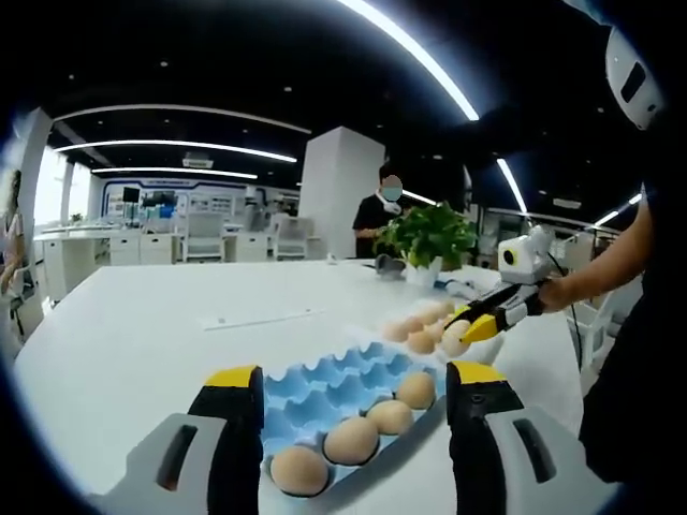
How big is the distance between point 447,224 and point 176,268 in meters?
1.013

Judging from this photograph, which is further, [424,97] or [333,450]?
[424,97]

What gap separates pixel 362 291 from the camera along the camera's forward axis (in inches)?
28.51

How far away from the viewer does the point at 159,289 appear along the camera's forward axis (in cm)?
45.5

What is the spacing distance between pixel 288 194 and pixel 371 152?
3.473 metres

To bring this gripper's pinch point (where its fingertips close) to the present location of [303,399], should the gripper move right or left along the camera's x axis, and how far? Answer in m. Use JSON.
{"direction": "left", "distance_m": 0.045}

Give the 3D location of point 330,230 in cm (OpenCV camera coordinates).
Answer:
(-30.1, -44.7, 332.0)

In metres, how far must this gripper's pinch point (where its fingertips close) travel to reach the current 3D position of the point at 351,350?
0.191

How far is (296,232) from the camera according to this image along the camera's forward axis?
2891 millimetres

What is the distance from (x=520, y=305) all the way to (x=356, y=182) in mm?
3493

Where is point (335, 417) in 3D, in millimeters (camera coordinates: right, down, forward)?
(-14, 144, 173)

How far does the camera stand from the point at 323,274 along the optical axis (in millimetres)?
917

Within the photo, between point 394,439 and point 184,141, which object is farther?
point 184,141

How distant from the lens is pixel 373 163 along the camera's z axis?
360.7 centimetres

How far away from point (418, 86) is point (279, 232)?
99.09 inches

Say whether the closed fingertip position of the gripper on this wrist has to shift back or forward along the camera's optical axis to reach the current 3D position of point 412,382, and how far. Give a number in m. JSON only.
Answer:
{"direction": "forward", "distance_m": 0.080}

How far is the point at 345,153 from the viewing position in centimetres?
326.7

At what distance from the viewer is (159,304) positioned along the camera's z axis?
37.8cm

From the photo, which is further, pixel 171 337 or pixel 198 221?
pixel 198 221

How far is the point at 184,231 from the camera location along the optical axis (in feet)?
6.470

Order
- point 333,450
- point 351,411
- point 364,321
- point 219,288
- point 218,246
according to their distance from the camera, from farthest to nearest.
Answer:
point 218,246 > point 219,288 > point 364,321 > point 351,411 > point 333,450

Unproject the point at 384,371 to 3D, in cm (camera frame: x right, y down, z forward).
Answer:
(4.3, 14.0, 26.2)

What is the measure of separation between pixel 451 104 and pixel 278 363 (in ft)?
10.646

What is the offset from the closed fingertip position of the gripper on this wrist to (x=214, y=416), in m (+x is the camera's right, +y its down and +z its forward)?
(-0.047, 0.006, -0.068)

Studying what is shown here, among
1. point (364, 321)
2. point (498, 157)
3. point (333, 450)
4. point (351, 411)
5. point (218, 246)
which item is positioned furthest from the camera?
point (498, 157)

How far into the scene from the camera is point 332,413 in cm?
18.2

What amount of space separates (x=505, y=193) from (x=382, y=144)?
3299 millimetres
